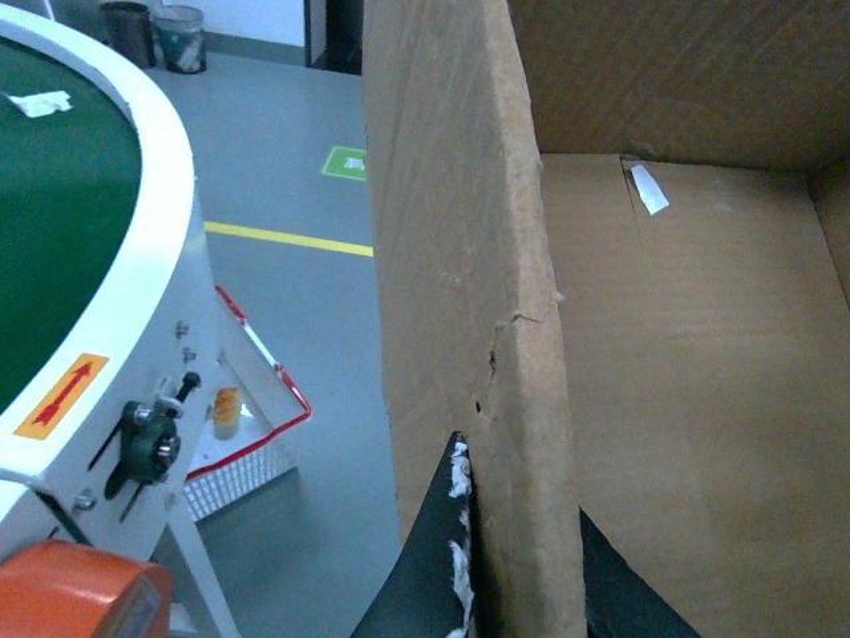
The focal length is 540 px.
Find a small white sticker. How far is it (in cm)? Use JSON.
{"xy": [651, 193], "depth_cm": 31.8}
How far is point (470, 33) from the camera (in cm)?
9.1
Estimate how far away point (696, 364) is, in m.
0.288
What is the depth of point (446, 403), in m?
0.108
